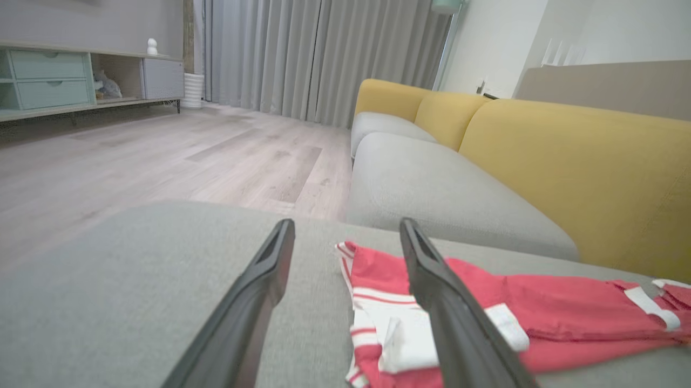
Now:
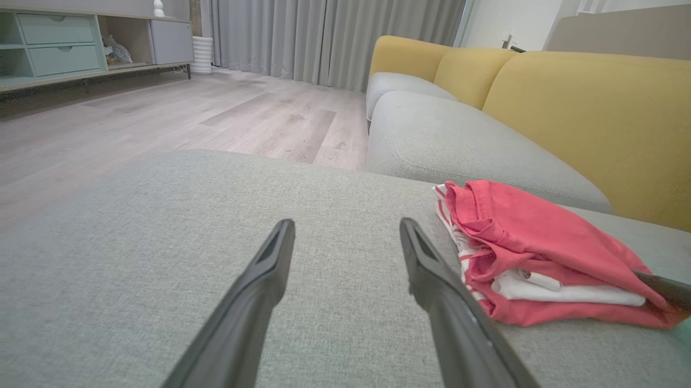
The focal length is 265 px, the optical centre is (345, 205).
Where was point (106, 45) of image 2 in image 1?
[96, 80]
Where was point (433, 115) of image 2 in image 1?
[411, 159]
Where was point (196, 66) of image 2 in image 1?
[186, 100]
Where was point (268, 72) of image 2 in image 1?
[257, 108]
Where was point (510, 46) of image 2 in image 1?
[483, 93]
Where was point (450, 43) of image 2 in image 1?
[430, 85]
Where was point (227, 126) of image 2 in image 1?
[212, 162]
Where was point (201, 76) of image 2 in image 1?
[191, 110]
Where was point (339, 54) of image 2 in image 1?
[326, 93]
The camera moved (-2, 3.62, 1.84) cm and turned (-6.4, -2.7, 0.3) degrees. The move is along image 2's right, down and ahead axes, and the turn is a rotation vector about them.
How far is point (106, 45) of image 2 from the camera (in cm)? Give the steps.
Same point in image 1: (96, 80)
Lens distortion: too large to triangulate
Depth by eye ≈ 172.8 cm
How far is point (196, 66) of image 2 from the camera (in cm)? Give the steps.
Same point in image 1: (186, 100)
Lens distortion: small
With the camera's turn undone = (186, 100) rotated by (6.4, 2.7, -0.3) degrees = (194, 68)
Parallax in x = 194 − 196 = -2 px, too small to triangulate
Depth by eye ≈ 262.3 cm
